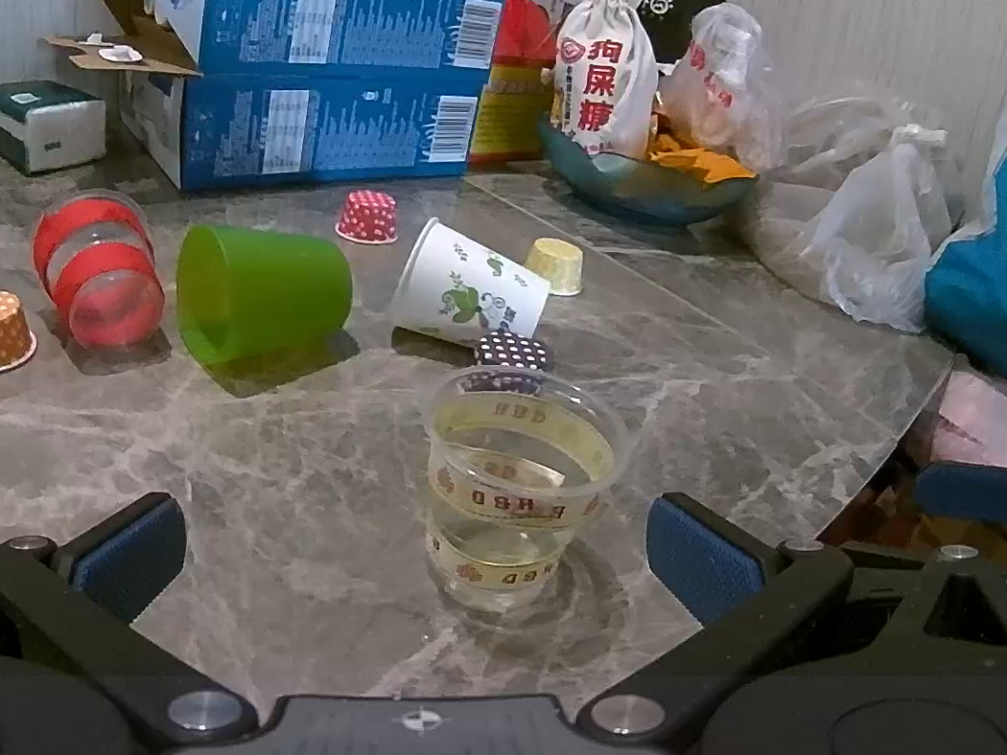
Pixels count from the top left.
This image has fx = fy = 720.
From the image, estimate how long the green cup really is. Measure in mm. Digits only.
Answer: 96
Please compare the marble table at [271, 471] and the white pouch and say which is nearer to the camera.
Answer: marble table
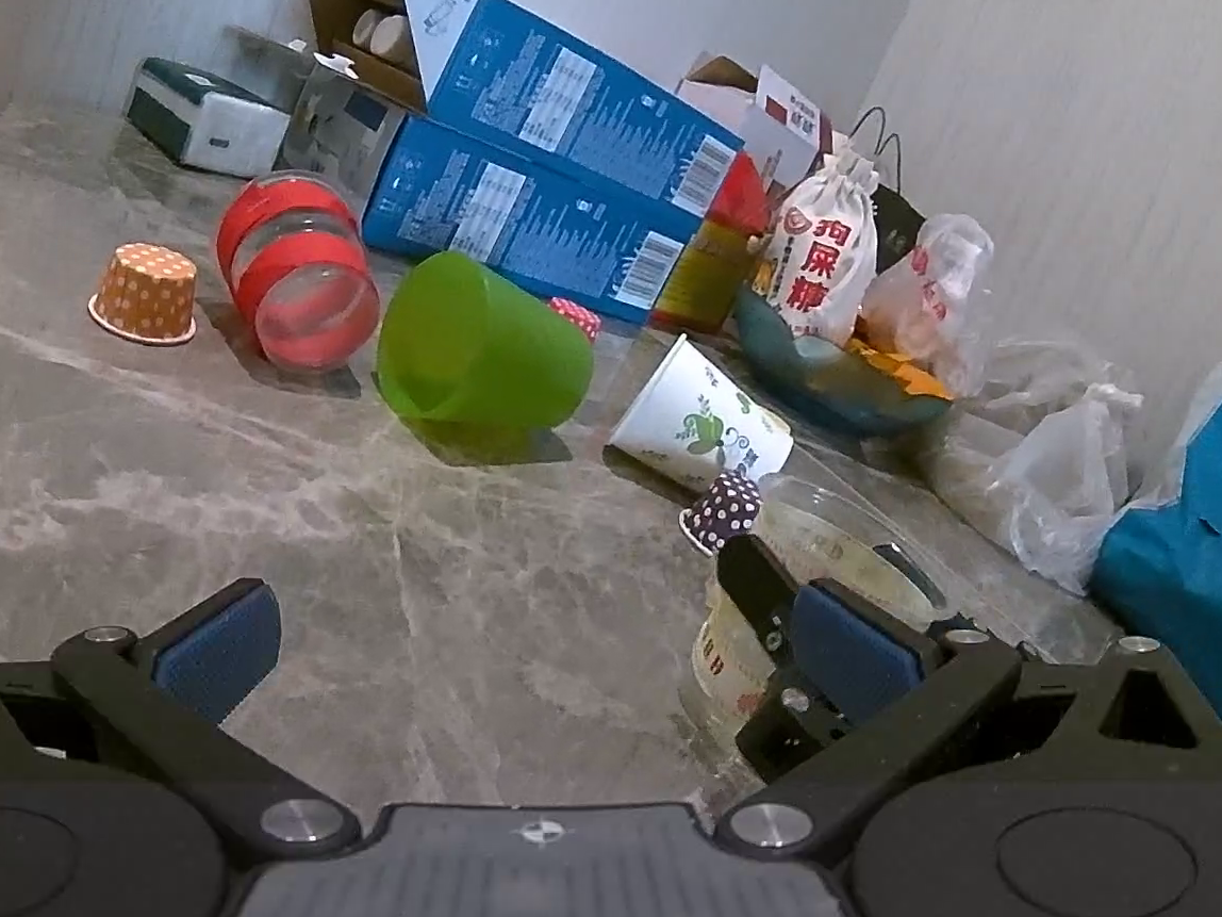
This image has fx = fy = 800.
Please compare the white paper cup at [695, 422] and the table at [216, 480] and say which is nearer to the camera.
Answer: table
